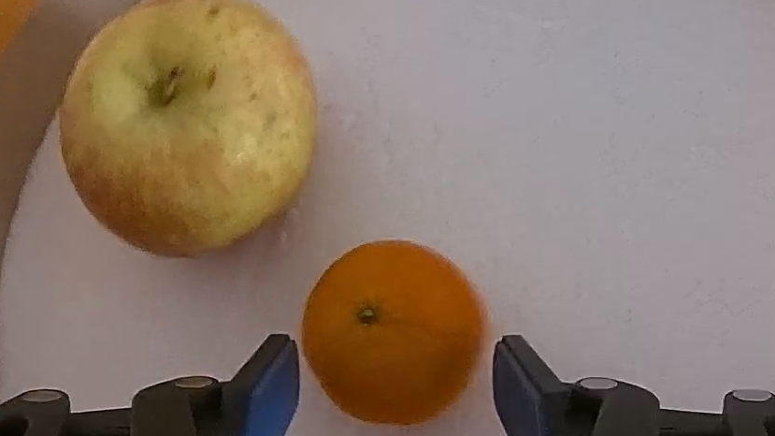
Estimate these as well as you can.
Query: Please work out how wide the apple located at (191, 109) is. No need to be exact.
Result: approximately 8 cm
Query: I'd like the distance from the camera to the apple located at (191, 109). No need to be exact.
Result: approximately 18 cm
